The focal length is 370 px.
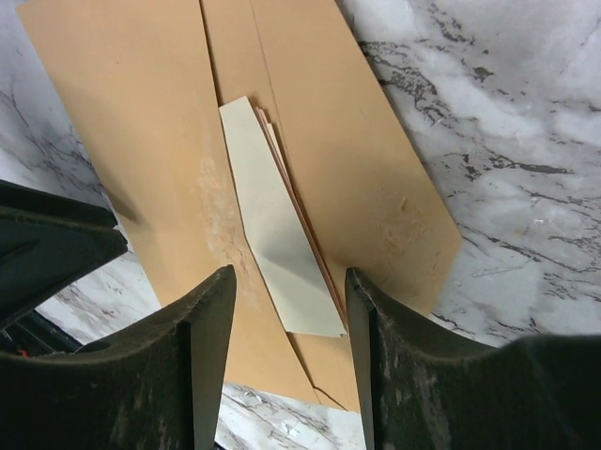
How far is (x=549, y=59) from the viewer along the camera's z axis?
9.3 cm

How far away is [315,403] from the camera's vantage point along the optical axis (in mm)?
207

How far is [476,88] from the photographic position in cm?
10.3

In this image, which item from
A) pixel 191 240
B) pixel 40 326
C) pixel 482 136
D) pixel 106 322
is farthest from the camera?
pixel 40 326

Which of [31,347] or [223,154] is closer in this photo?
[223,154]

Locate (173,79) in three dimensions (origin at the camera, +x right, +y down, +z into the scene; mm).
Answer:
(-51, -58, 142)

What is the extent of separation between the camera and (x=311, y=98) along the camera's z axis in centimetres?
12.3

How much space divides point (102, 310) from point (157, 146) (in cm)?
16.8

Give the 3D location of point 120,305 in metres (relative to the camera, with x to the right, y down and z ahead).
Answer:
(-0.127, 0.054, 0.254)

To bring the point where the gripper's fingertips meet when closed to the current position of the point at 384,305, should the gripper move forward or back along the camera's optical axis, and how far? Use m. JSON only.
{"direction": "back", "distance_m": 0.048}

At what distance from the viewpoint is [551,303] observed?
12.4cm

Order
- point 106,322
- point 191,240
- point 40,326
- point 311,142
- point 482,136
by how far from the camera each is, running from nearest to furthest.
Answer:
point 482,136
point 311,142
point 191,240
point 106,322
point 40,326

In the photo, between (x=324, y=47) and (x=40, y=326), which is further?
(x=40, y=326)

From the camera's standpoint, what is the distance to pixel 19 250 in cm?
15.2

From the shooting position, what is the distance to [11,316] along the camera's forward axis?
0.152m

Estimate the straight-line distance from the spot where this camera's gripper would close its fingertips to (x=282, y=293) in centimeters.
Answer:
2.7

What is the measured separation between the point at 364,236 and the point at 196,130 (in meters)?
0.080

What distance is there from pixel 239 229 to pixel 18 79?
0.460 ft

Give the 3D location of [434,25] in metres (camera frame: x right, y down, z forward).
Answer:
(0.036, -0.055, 0.100)

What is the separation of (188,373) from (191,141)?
9.7 cm

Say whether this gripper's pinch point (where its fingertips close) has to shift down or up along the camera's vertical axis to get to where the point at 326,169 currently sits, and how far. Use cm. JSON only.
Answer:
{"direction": "up", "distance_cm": 4.1}

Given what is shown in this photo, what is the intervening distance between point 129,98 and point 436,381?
0.161 metres

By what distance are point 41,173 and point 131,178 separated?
0.081m

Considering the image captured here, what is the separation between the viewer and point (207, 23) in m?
0.126

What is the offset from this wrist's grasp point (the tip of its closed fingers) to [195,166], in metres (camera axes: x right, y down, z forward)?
(-0.040, -0.046, 0.009)

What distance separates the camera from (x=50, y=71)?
0.171 metres
